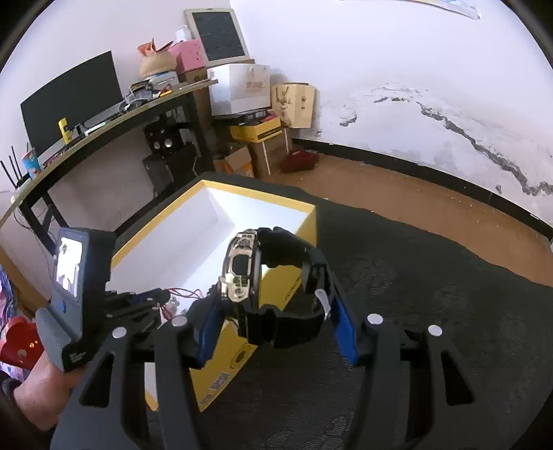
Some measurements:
What's the camera's distance to the dark mat at column 432, row 312? Reply in plain English.
Answer:
It's roughly 23.7 cm from the lens.
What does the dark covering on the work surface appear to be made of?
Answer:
Fabric
is pixel column 265, row 351 more distant from the lens than pixel column 184, row 206
Answer:
No.
How far back from the lens is pixel column 180, row 85? Reply in plain English.
Answer:
81.1 cm from the camera.
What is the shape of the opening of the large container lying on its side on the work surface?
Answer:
Rectangular with rounded corners
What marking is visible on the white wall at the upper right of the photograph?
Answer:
A jagged grey strip of peeling or cracked paint
Note to self: check how much farther pixel column 237, row 56 is from the camera than pixel column 226, row 77. Reply in plain English.
Answer:
Looks like 26.5 cm.
